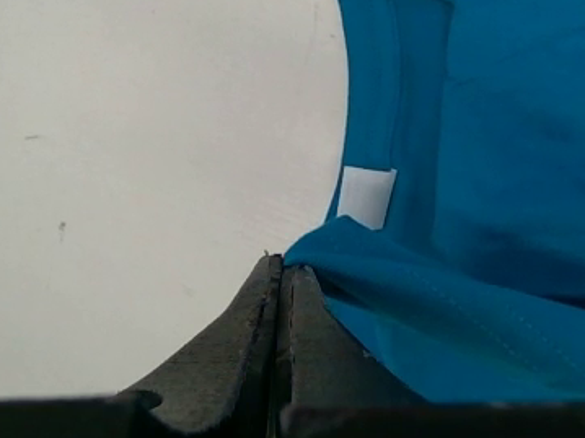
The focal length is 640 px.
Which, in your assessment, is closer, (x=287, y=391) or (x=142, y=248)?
(x=287, y=391)

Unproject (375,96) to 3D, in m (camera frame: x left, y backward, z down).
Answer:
(-0.033, -0.246, -0.048)

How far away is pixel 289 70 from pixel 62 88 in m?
0.123

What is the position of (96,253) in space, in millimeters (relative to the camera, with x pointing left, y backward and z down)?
(98, -327, 17)

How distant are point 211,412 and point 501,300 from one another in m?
0.114

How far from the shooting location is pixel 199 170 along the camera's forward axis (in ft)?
0.965

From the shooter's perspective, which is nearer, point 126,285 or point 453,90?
point 453,90

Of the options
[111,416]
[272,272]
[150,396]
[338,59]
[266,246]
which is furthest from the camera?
[266,246]

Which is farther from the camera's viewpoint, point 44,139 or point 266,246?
point 44,139

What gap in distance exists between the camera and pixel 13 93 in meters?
0.329

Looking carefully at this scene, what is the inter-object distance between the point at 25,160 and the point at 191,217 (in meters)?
0.102

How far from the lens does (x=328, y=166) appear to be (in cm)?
26.9

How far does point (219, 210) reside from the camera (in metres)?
0.294

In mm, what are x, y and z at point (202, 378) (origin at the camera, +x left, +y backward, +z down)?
(11, -84, 20)

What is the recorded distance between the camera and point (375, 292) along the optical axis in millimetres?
153

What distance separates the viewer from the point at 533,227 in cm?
23.4

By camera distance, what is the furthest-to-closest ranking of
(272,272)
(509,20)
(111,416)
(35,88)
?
1. (35,88)
2. (509,20)
3. (272,272)
4. (111,416)

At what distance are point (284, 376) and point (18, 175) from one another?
29.3cm

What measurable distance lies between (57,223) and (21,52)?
89mm

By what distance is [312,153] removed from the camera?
0.271 metres

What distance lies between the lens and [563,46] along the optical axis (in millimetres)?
218

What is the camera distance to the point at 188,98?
0.949ft

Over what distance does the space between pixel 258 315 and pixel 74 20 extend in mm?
247
